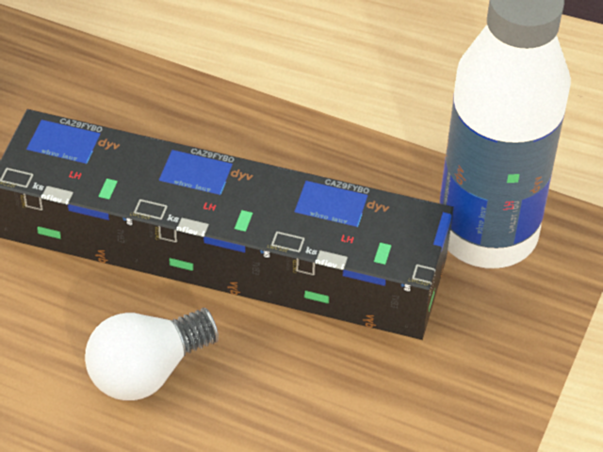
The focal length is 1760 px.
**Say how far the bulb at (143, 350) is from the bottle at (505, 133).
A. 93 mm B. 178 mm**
B. 178 mm

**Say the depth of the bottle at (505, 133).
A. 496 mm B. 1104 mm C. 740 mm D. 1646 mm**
C. 740 mm

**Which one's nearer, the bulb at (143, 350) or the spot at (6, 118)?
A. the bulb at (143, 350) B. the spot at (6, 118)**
A. the bulb at (143, 350)

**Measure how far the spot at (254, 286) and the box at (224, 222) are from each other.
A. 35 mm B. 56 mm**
A. 35 mm

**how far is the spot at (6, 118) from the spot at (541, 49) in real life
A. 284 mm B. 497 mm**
A. 284 mm

